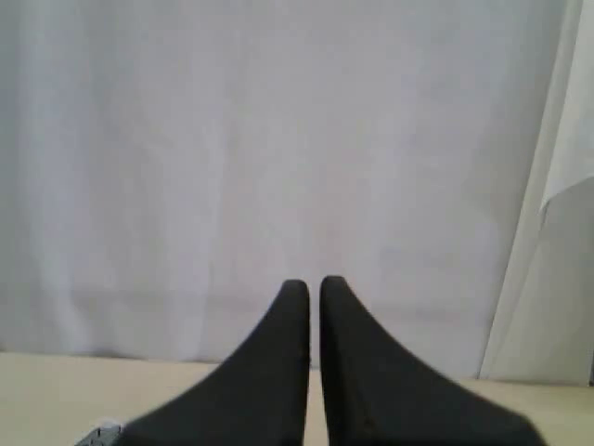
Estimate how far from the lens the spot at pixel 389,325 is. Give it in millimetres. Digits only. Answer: 764
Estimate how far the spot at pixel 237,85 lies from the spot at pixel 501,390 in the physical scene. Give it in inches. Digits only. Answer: 25.1
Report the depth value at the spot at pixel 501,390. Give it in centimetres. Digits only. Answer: 74.4
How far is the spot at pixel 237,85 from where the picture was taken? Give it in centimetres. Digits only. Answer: 68.9
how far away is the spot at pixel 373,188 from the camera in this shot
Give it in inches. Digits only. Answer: 28.2
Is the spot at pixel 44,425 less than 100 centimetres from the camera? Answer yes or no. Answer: yes
